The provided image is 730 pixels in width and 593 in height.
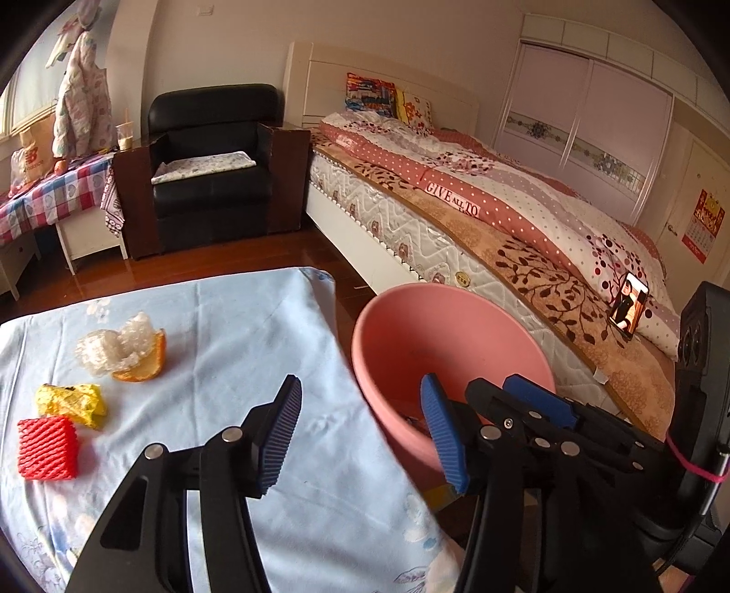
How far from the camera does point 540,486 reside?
0.061 metres

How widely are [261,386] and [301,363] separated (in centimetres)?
4.6

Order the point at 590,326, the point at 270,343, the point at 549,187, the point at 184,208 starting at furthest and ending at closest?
the point at 184,208
the point at 549,187
the point at 590,326
the point at 270,343

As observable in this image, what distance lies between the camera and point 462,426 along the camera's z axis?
84 mm

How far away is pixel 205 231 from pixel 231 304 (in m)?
1.069

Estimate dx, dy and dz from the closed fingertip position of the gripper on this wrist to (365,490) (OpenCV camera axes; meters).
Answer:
(0.001, 0.101, 0.050)

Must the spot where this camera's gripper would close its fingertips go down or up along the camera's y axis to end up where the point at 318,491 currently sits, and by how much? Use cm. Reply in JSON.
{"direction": "down", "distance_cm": 10.0}

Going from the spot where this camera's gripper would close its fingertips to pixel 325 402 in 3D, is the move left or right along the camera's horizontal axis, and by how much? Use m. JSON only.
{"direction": "left", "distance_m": 0.032}

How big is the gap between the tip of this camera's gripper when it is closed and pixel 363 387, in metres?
0.093

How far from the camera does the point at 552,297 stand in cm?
45.6

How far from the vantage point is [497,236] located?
1.913ft

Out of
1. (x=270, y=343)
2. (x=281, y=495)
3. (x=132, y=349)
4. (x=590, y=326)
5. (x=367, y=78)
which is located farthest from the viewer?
(x=367, y=78)

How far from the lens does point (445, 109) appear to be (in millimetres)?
1851

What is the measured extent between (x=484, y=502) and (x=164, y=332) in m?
0.270

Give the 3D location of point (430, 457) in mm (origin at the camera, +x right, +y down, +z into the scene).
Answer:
(51, 112, 188)

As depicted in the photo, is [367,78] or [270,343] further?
[367,78]

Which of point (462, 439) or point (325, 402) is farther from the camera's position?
point (325, 402)

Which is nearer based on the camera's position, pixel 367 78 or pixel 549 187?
pixel 549 187

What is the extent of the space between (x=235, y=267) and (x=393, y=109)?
152.4 centimetres

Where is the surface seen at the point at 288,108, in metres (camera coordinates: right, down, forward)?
(-0.473, -1.265, 1.385)

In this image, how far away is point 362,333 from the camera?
9.97 inches

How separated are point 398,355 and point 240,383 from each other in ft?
0.695

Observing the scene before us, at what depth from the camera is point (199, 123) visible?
1.118 meters

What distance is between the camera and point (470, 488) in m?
0.064

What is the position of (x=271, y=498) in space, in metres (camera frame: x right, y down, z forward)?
(-0.067, 0.138, 0.164)

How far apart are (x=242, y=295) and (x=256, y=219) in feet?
3.533

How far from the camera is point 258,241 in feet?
4.239
